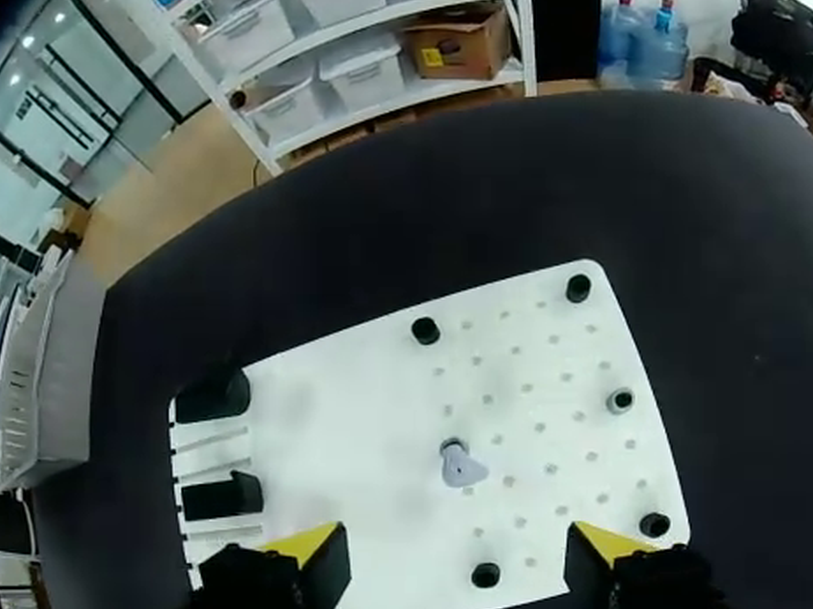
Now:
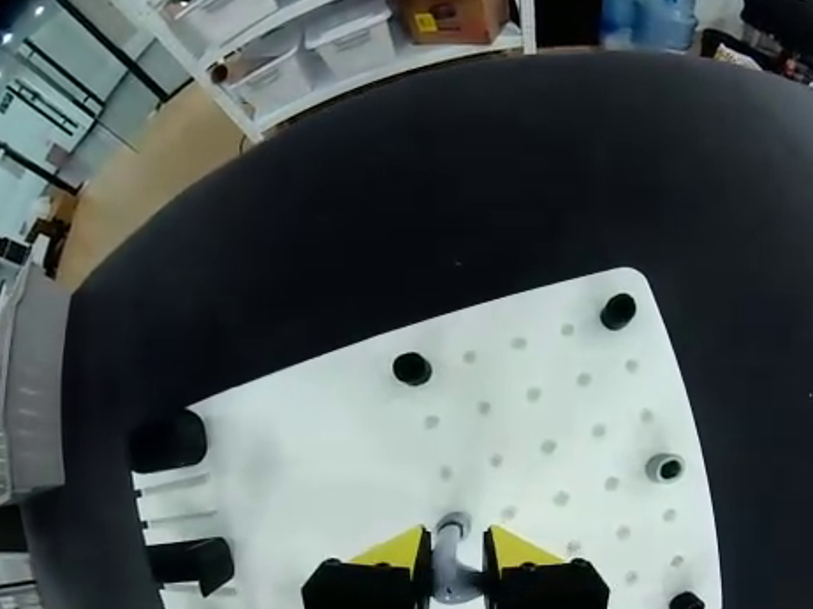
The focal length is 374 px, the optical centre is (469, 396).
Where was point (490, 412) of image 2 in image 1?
[482, 364]
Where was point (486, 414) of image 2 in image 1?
[479, 365]
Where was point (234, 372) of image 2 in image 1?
[277, 344]
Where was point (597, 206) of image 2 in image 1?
[566, 217]
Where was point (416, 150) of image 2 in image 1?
[428, 176]
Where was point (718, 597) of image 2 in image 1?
[684, 521]
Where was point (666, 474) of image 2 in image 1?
[621, 406]
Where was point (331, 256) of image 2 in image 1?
[362, 255]
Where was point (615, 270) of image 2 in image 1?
[578, 261]
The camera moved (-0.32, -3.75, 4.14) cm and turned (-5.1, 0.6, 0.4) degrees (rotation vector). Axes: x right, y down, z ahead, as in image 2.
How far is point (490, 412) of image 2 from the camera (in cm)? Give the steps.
Same point in image 1: (482, 364)
Lens distortion: small
Without the rotation = (482, 364) rotated by (5.1, -0.6, -0.4) degrees = (478, 330)
Disparity in y = 330 − 412 = -82 px
Pixels from centre = 330 − 396 = -66 px
Depth = (focal length × move down − pixels from centre × move ahead) / disparity = (374 × (-3.75) − (-66) × 4.14) / (-82) = (-1402.5 − (-273.24)) / (-82) = -1129.26 / (-82) = 13.8 cm
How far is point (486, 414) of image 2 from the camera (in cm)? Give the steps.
Same point in image 1: (479, 365)
Lens distortion: small
Without the rotation = (479, 365) rotated by (5.1, -0.6, -0.4) degrees = (475, 331)
Disparity in y = 331 − 414 = -83 px
Pixels from centre = 331 − 396 = -65 px
Depth = (focal length × move down − pixels from centre × move ahead) / disparity = (374 × (-3.75) − (-65) × 4.14) / (-83) = (-1402.5 − (-269.1)) / (-83) = -1133.4 / (-83) = 13.7 cm
